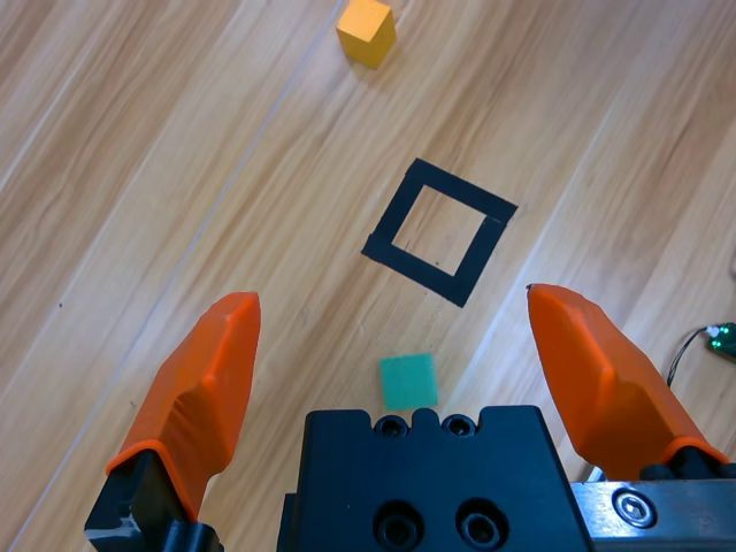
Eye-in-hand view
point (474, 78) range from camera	42.0 cm
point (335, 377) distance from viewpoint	39.7 cm
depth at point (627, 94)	39.2 cm
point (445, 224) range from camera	40.2 cm
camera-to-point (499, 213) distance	39.5 cm
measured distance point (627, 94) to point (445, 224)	19.5 cm
